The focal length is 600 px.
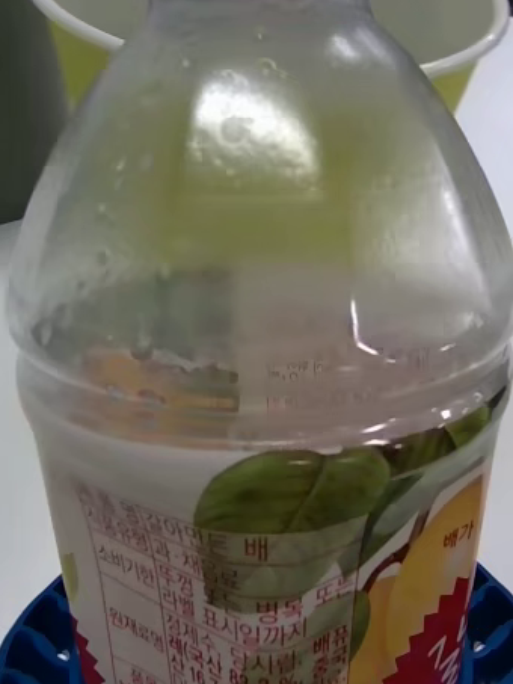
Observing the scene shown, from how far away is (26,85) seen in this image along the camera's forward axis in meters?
0.42

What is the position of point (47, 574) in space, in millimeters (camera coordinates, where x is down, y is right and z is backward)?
(118, -106, -296)

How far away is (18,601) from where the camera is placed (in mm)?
286

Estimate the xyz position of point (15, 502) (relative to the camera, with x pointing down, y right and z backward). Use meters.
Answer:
(0.088, -0.132, -0.323)

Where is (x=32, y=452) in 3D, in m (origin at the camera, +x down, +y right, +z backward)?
(0.064, -0.130, -0.343)

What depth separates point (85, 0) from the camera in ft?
1.01

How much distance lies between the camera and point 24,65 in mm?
407

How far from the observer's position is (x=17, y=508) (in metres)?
0.32

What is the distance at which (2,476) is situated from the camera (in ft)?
1.09

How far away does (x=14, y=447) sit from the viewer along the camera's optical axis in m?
0.35

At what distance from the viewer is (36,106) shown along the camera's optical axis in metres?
0.44

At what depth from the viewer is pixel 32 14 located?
39.2 centimetres
